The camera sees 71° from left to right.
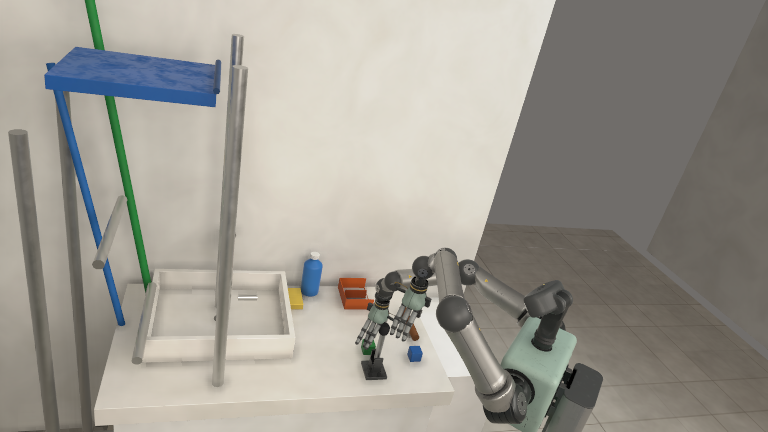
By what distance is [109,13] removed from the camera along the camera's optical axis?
76.22 inches

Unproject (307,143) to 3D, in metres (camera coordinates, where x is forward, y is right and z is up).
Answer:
(2.355, -0.333, 0.316)

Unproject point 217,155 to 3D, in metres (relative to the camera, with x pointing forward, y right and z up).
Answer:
(2.283, -0.703, 0.255)

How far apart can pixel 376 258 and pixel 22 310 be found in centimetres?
161.8

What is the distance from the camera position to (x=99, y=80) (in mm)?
1488

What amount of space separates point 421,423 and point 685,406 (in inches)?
100.47

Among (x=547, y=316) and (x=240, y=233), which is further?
(x=240, y=233)

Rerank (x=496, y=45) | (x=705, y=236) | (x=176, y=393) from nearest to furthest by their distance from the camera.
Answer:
(x=176, y=393) → (x=496, y=45) → (x=705, y=236)

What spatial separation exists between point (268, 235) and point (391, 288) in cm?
89.9

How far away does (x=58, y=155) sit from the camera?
212.7 cm

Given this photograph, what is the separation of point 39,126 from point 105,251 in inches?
27.47

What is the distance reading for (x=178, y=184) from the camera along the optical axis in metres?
2.30

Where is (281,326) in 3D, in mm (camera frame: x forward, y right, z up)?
(2365, -448, -483)

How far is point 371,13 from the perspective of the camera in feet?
7.08

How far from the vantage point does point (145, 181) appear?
2.26m

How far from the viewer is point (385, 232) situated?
8.789ft

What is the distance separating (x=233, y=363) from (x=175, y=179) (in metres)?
0.81

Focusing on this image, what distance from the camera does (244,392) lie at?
2020mm

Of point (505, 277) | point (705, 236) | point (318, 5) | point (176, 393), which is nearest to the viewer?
point (176, 393)

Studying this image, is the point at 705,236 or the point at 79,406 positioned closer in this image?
the point at 79,406

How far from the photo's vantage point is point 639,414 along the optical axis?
370.4cm

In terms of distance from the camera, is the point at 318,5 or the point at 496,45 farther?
the point at 496,45

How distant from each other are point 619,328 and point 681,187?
2035mm
